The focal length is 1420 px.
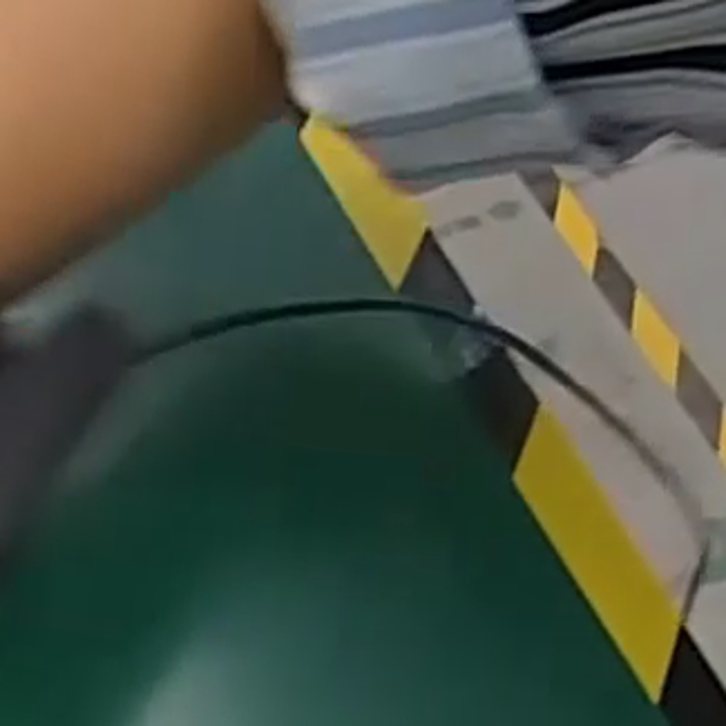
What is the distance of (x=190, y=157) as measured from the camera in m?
0.353

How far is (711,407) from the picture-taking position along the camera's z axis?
1356 millimetres

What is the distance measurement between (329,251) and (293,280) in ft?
0.053

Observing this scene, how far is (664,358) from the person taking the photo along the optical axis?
1414mm

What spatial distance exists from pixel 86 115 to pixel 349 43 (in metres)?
0.077

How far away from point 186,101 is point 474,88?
0.076 meters

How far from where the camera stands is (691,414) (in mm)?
1352

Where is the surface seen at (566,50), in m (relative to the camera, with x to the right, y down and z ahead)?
(0.041, -0.062, 0.296)

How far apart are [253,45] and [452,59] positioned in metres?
0.056

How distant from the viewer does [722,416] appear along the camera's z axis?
4.374 ft

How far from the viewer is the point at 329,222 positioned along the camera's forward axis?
0.469 meters

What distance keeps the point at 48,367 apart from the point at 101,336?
0.015 m

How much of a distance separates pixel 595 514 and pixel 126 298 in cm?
18.8

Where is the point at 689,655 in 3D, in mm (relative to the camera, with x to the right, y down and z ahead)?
(80, 72, 341)

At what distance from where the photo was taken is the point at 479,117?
302 mm

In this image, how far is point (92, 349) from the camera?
337mm

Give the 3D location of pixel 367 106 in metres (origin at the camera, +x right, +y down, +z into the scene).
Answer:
(0.001, -0.052, 0.300)

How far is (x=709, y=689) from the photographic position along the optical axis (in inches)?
13.30
